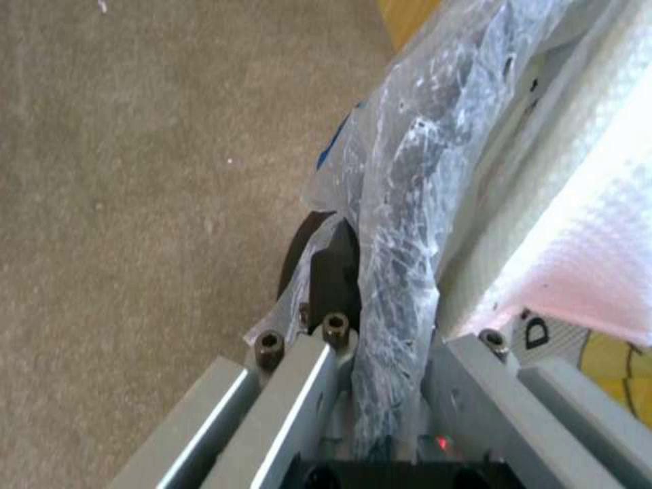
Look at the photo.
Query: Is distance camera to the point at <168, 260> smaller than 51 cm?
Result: yes
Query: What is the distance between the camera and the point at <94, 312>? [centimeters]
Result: 34.9 cm
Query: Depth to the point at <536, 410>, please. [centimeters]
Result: 7.2 cm
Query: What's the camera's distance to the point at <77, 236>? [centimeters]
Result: 36.4 cm
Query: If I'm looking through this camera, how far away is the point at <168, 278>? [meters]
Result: 0.382 m
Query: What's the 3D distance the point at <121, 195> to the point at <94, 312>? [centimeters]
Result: 10.6 cm
